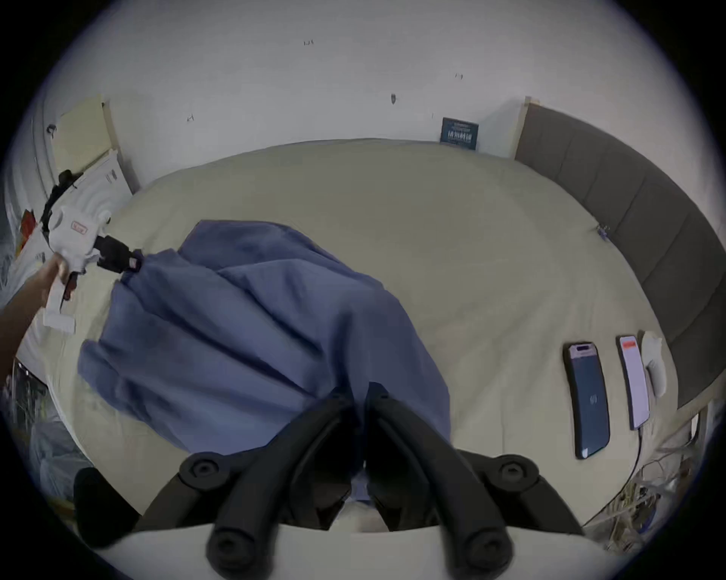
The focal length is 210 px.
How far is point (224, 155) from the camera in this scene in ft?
2.57

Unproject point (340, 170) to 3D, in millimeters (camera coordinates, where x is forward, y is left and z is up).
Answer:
(475, 55, 296)

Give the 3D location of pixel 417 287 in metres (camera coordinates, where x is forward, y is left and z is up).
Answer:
(0.244, -0.063, 0.003)

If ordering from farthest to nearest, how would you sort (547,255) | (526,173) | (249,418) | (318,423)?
(526,173)
(547,255)
(249,418)
(318,423)

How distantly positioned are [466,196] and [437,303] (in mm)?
295

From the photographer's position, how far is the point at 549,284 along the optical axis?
241 millimetres

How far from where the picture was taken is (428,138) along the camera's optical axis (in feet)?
2.54

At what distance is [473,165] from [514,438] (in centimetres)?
69.3

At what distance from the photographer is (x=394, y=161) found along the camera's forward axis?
52.0cm

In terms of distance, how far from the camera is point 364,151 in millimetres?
594

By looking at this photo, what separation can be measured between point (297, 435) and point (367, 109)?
3.348 ft

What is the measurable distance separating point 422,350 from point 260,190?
46.7 centimetres

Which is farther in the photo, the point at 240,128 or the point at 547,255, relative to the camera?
the point at 240,128

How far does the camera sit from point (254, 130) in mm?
718

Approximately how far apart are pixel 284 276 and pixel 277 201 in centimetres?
27.5

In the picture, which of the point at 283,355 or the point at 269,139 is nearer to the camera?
the point at 283,355

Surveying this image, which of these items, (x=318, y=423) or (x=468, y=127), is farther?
(x=468, y=127)

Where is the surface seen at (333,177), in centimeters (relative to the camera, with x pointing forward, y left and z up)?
(44.4, 6.8, 25.9)

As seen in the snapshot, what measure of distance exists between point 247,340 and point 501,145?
1212 millimetres

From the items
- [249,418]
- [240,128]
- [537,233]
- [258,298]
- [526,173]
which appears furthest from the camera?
[240,128]

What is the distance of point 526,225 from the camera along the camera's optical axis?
328 mm

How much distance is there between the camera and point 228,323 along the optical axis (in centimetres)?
16.7

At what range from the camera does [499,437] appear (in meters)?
0.14
